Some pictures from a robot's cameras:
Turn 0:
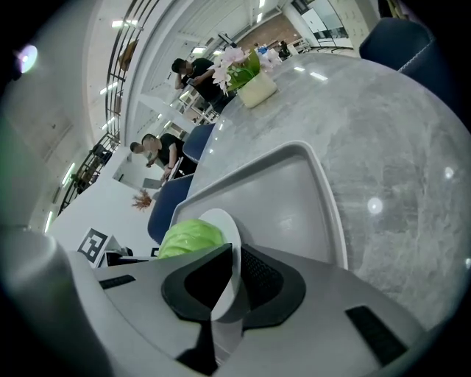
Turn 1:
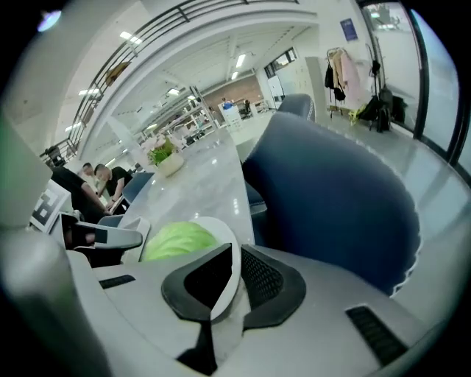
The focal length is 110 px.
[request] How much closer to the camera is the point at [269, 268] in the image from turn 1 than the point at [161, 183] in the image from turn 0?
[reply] 113.1 centimetres.
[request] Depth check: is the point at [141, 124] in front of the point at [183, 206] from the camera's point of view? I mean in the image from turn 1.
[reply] No.
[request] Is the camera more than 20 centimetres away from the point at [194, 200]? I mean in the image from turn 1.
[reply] Yes.
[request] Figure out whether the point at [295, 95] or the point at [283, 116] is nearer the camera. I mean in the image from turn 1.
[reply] The point at [283, 116].
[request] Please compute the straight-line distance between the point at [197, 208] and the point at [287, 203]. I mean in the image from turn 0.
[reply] 21.5 centimetres.
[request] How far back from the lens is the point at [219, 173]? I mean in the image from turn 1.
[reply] 29.2 centimetres.
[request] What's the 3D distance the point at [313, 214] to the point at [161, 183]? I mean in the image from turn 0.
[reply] 148.0 centimetres.
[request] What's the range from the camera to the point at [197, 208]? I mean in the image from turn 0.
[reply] 26.6 centimetres.
